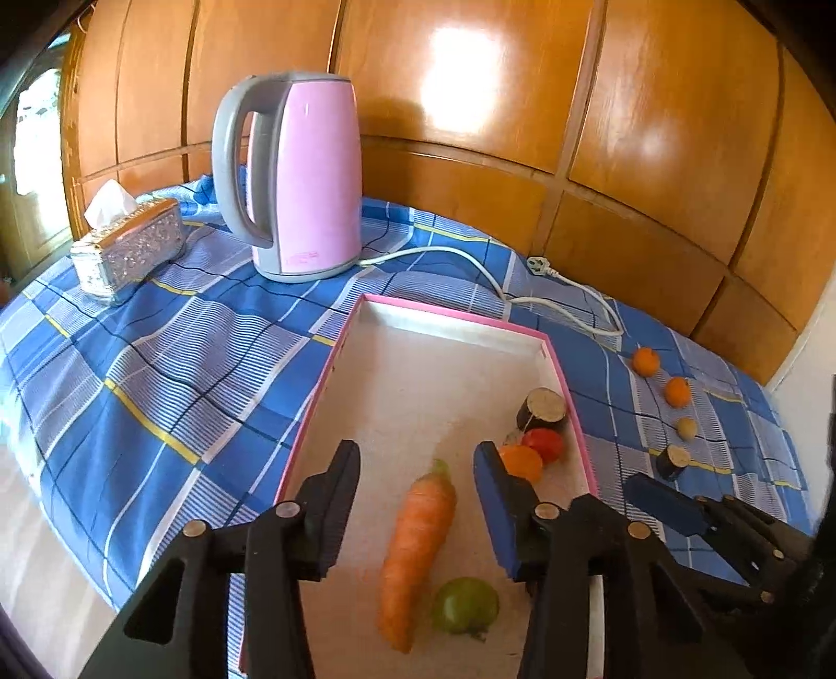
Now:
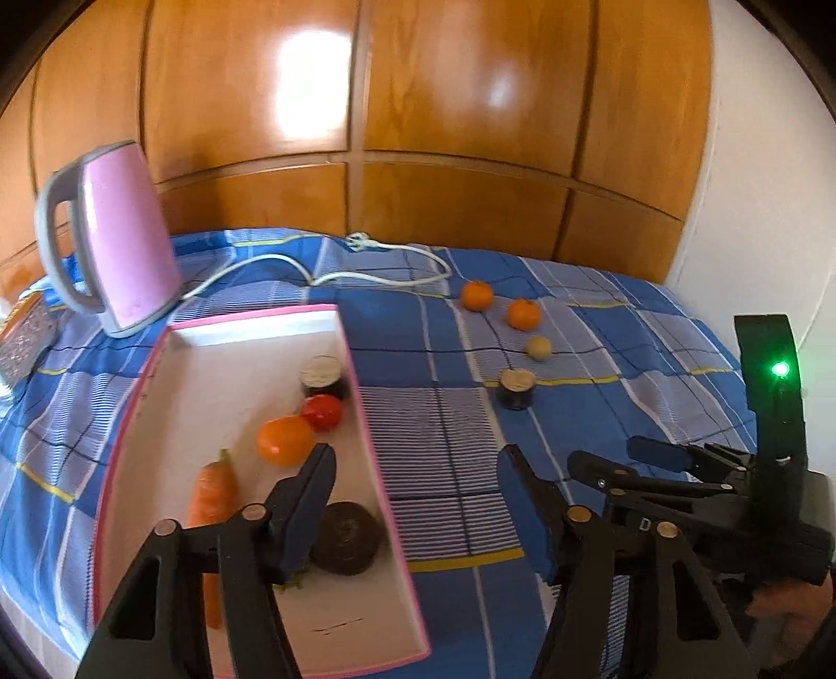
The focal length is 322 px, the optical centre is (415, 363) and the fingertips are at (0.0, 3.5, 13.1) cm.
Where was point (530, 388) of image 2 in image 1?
[685, 466]
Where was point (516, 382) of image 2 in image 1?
[677, 458]
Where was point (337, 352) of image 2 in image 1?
[558, 388]
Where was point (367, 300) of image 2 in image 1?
[560, 335]
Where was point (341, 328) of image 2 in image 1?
[558, 364]
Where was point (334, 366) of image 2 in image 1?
[559, 404]
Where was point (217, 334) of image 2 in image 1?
[419, 323]
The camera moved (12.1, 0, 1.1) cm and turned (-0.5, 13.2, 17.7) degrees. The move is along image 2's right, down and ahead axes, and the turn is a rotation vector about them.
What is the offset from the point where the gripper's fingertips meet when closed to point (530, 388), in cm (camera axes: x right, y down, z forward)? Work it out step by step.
Same point in image 1: (685, 466)
Lens distortion: too large to triangulate
Depth: about 25.3 cm
Right of the camera: about 9.5 cm
Down from the camera: about 2.1 cm
From the fingertips = (right, down, depth) - fingertips = (9.5, 2.1, 25.3) - (0.0, 3.5, 13.1) = (9.5, -1.4, 12.2) cm
Is that point where the fingertips would close? no
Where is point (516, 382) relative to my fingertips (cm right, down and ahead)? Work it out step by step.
Same point in image 1: (677, 458)
Lens distortion: too large to triangulate
Depth: about 25.8 cm
Right of the camera: about 8.4 cm
Down from the camera: about 1.6 cm
From the fingertips = (right, down, depth) - fingertips = (8.4, 1.6, 25.8) - (0.0, 3.5, 13.1) = (8.4, -1.9, 12.7) cm
Is that point where the fingertips would close? no
